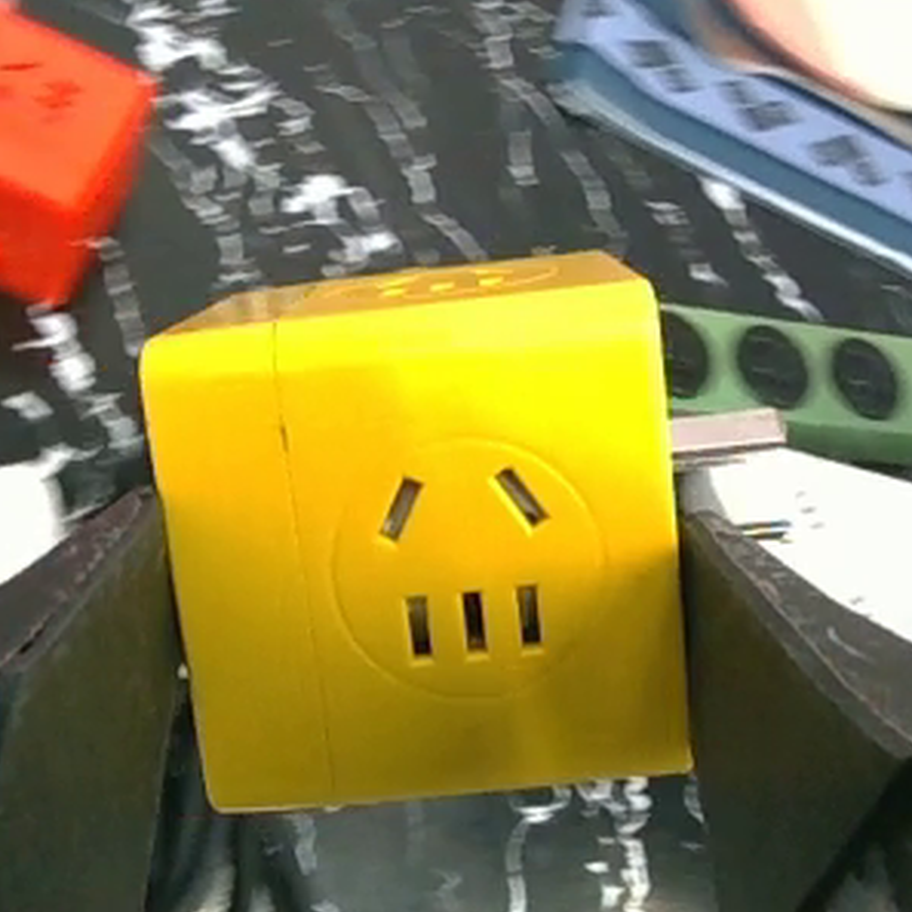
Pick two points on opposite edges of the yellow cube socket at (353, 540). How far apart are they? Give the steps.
Real size ≈ 5.6 cm
Endpoints: (173, 559), (674, 507)
Size in pixels = √((674 - 173)² + (559 - 507)²) = 504 px
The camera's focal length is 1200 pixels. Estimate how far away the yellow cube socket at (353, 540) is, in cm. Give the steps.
Distance = focal length × real size / size in pixels = 1200 × 5.6 / 504 = 13.3 cm
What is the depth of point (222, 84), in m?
0.466
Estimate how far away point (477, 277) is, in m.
0.156
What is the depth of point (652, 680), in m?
0.137
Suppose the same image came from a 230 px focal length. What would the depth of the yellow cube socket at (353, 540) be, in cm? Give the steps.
Distance = focal length × real size / size in pixels = 230 × 5.6 / 504 = 2.6 cm
